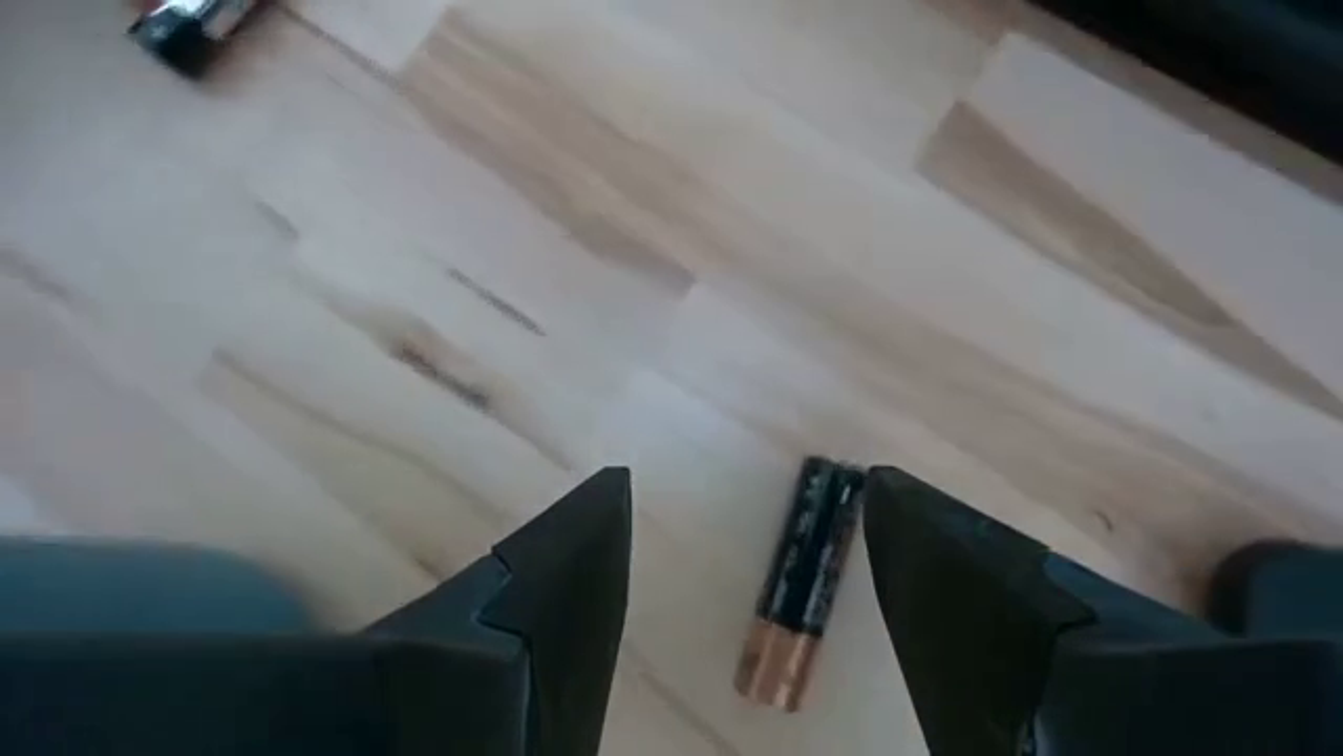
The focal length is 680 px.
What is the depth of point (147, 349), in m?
0.161
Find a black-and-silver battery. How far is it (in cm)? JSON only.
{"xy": [175, 43], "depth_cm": 16.3}
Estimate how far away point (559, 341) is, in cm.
15.1
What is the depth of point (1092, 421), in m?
0.137
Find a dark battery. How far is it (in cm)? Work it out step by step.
Position in the image: (794, 601)
Opposite edges: (763, 703), (839, 465)
Span in pixels = √((839 - 763)² + (703 - 465)²) = 250 px
Real span ≈ 4.9 cm
Depth = focal length · real span / span in pixels = 680 · 4.9 / 250 = 13.3 cm
